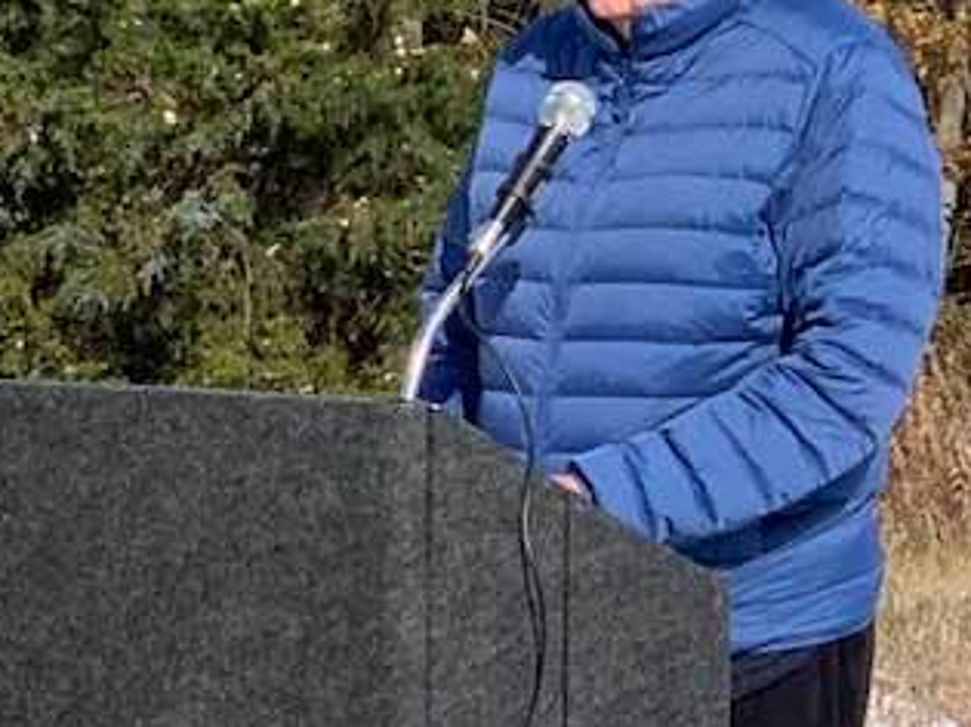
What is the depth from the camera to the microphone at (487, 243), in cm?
412.5
